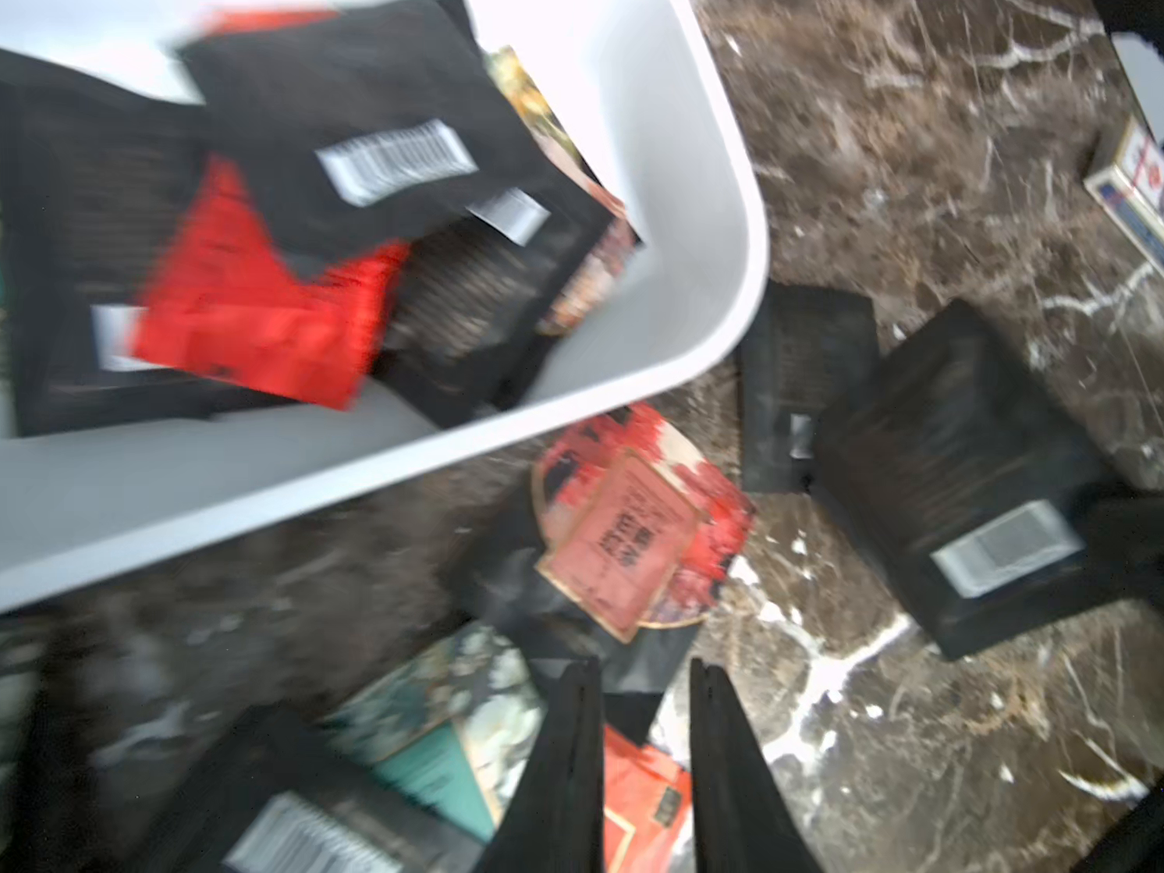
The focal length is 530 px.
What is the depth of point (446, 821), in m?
0.142
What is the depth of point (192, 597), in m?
0.143
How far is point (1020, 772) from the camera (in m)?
0.225
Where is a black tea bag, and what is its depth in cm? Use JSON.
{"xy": [810, 354], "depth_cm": 22.8}
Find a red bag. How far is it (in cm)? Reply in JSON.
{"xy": [264, 331], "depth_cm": 14.0}
